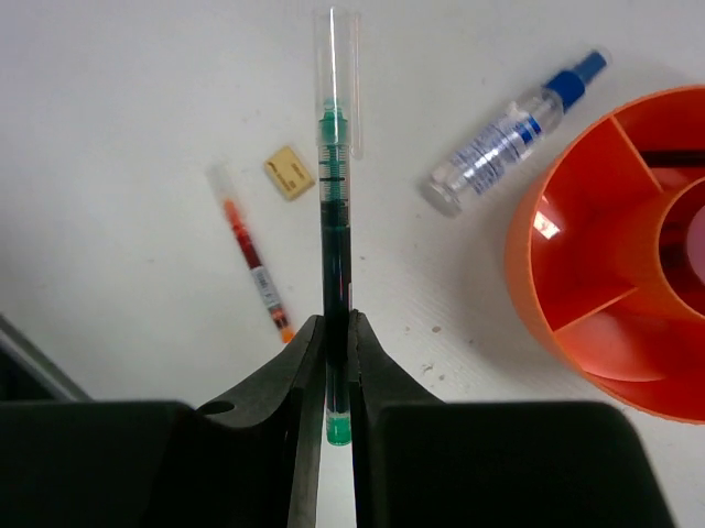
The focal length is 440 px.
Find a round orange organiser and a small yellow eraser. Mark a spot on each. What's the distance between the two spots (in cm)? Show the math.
Round orange organiser: pixel (606, 253), depth ~ 21.3 cm
Small yellow eraser: pixel (284, 167), depth ~ 30.5 cm
Gap across the image ~ 18.4 cm
Depth gap = 30.5 - 21.3 = 9.2 cm
Distance = sqrt(gap across the image**2 + depth gap**2) = sqrt(18.4**2 + 9.2**2) = 20.6 cm
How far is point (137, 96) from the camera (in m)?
0.337
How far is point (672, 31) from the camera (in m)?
0.279
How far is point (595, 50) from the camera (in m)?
0.285
